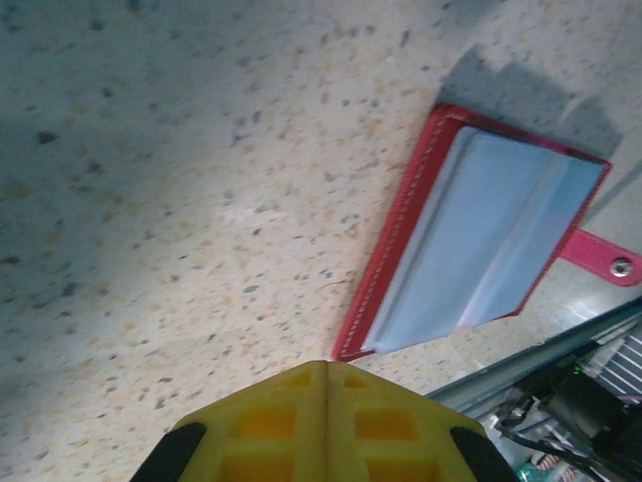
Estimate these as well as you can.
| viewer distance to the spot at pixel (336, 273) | 14 cm |
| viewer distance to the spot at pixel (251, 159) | 10 cm |
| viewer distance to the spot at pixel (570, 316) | 36 cm |
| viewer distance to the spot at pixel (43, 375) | 10 cm |
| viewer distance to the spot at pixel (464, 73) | 12 cm |
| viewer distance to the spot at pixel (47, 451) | 11 cm |
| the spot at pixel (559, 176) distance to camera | 17 cm |
